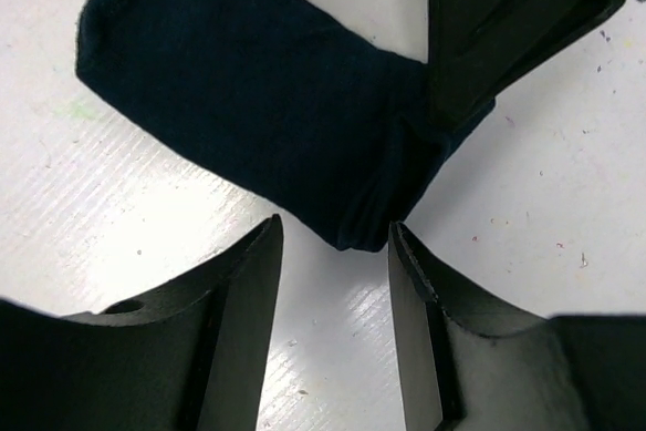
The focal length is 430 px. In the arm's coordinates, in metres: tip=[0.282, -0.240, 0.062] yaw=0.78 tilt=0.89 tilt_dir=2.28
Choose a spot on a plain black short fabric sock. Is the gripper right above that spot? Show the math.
Plain black short fabric sock: at (247, 79)
Spot straight below the gripper: (330, 219)
Offset right in the picture: about -0.037 m
Offset up in the picture: about 0.061 m
Picture right, in the arm's axes = (cos(yaw), sin(yaw)) = (cos(0.78), sin(0.78)) = (0.711, 0.703)
Picture up, in the arm's axes = (-sin(yaw), cos(yaw)) = (-0.703, 0.711)
Move = offset right * picture right + offset up * picture up = -0.037 * (0.711, 0.703) + 0.061 * (-0.703, 0.711) = (-0.069, 0.017) m
Target = tip + move = (0.282, -0.240) + (-0.069, 0.017) = (0.213, -0.223) m
Length of the move = sqrt((-0.069)^2 + 0.017^2) = 0.071 m
Lined up (within 0.02 m)? 0.071 >= 0.02, so no
